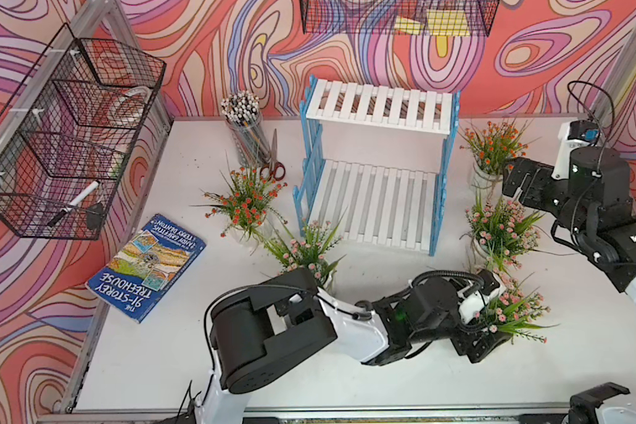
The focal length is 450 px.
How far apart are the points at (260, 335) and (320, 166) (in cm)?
63.6
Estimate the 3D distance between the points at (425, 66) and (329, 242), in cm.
54.0
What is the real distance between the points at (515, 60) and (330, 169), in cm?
53.9
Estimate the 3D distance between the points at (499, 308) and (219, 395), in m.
0.440
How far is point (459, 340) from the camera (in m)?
0.759
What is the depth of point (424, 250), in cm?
96.1
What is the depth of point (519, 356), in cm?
84.2
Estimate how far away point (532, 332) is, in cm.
73.4
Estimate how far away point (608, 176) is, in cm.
54.0
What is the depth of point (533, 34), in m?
1.090
